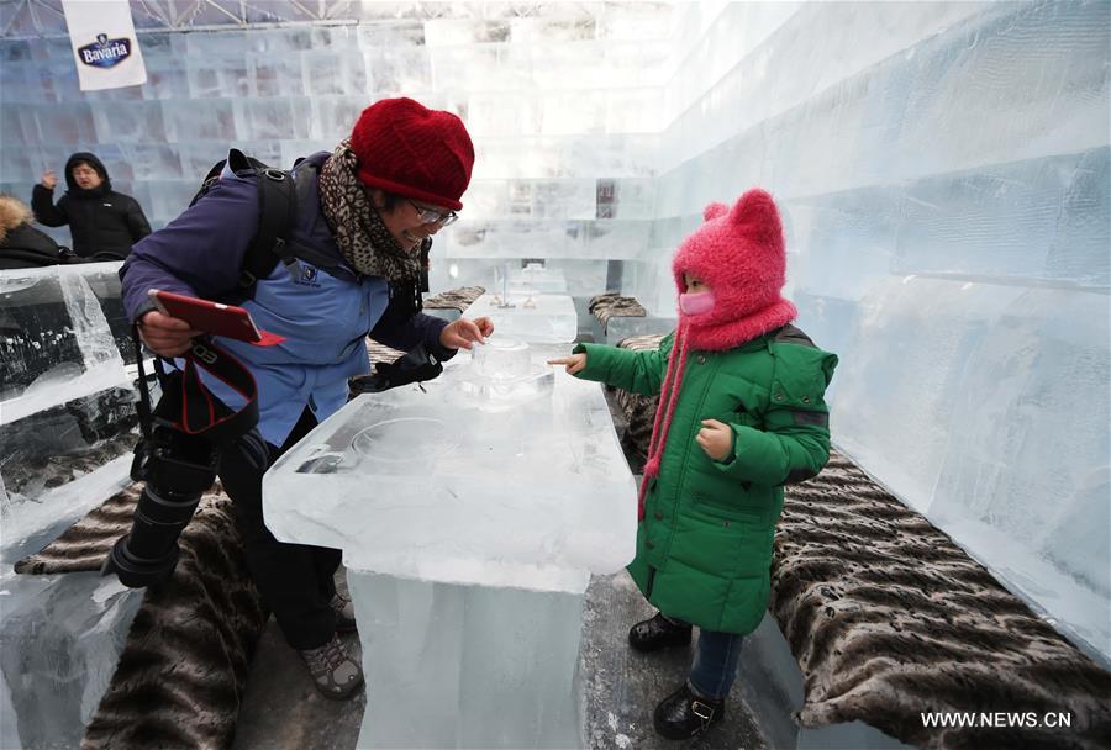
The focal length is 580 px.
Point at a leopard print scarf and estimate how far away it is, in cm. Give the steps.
Pixel: (361, 222)
Endpoints: (326, 162), (395, 281)
Span in the image = √((395 − 326)² + (281 − 162)²) = 138 px
True span ≈ 24.8 cm
Distance = focal length × true span / span in the image = 580 × 24.8 / 138 = 104.2 cm
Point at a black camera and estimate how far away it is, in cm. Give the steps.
Pixel: (162, 505)
Endpoints: (131, 587), (188, 434)
Span in the image = √((188 − 131)² + (587 − 434)²) = 163 px
True span ≈ 29.7 cm
Distance = focal length × true span / span in the image = 580 × 29.7 / 163 = 105.7 cm
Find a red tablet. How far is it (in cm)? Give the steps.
Pixel: (209, 316)
Endpoints: (147, 292), (268, 337)
Span in the image = √((268 − 147)² + (337 − 292)²) = 129 px
True span ≈ 17.9 cm
Distance = focal length × true span / span in the image = 580 × 17.9 / 129 = 80.5 cm
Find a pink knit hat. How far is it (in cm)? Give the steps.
Pixel: (737, 271)
Endpoints: (730, 348), (746, 193)
Span in the image = √((746 − 730)² + (348 − 193)²) = 156 px
True span ≈ 27.8 cm
Distance = focal length × true span / span in the image = 580 × 27.8 / 156 = 103.4 cm
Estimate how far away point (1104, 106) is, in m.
1.053
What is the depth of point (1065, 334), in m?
1.070
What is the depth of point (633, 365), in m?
1.304
